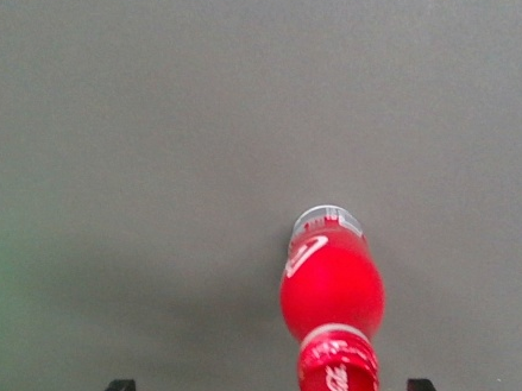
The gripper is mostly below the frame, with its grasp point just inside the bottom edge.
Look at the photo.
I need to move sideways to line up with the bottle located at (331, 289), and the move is 0.024 metres right.
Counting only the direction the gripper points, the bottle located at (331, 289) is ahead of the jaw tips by 0.042 metres.
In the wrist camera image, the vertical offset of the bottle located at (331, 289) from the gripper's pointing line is 0.023 metres up.
